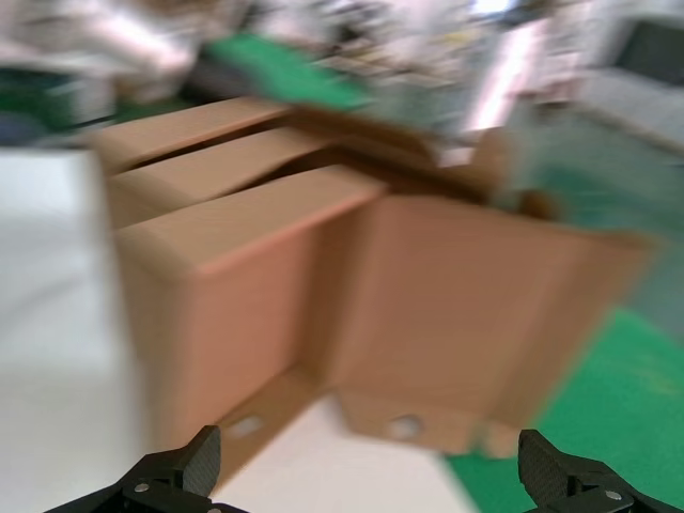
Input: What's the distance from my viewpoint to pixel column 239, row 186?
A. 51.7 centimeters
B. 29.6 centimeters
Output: B
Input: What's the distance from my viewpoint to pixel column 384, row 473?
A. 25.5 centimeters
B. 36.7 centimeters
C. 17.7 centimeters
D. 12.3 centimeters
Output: B
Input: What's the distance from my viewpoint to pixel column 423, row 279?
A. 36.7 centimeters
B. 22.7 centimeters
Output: A
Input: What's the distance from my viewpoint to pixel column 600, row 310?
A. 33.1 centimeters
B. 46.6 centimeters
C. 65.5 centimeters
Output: A
